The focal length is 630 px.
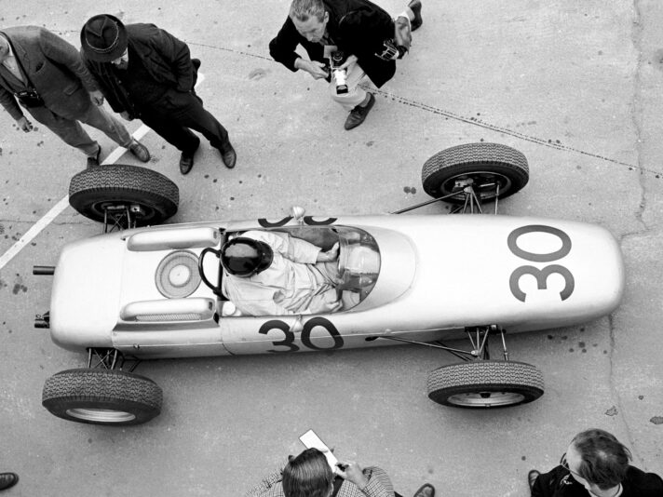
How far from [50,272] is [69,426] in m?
1.30

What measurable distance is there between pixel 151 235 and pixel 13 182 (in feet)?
7.91

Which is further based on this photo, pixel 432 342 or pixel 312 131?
pixel 312 131

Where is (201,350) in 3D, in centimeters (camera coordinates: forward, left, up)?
(478, 98, -77)

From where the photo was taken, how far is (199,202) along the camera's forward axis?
5.89 metres

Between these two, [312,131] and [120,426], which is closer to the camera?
[120,426]

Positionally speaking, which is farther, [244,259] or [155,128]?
[155,128]

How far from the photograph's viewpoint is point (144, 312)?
444cm

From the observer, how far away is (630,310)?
499cm

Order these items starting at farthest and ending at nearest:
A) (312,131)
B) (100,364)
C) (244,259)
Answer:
(312,131) > (100,364) > (244,259)

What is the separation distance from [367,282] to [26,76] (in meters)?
2.82

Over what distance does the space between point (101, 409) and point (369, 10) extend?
11.4 feet

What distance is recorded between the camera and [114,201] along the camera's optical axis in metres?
5.14

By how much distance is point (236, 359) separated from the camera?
5242 millimetres

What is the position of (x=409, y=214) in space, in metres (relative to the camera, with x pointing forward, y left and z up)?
(5.29, -0.65, 0.28)

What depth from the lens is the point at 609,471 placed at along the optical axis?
312 centimetres

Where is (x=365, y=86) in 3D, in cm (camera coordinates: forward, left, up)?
(607, -33, 156)

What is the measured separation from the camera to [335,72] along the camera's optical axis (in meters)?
4.99

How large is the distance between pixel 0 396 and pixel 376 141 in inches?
157

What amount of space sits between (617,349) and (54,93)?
4.68 m

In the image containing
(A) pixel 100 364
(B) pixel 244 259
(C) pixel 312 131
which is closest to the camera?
(B) pixel 244 259

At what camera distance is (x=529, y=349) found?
4.97 metres

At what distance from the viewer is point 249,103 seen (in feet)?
20.3
